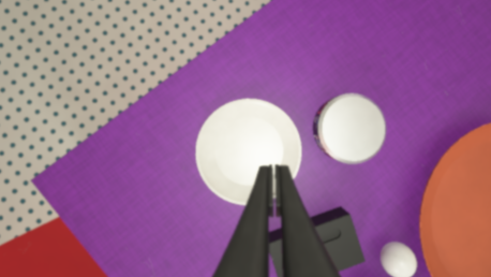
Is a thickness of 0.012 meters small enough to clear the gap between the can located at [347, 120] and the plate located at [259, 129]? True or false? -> true
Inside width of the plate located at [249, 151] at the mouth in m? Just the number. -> 0.126
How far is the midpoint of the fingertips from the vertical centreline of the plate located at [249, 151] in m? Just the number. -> 0.014
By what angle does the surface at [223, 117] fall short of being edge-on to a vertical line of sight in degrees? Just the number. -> 70
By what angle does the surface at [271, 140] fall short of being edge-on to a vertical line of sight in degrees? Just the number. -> 90
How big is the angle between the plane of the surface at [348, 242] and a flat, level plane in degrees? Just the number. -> 0
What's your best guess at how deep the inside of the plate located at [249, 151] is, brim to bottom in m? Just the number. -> 0.008
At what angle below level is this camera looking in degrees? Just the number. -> 87
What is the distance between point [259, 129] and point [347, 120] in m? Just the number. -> 0.109
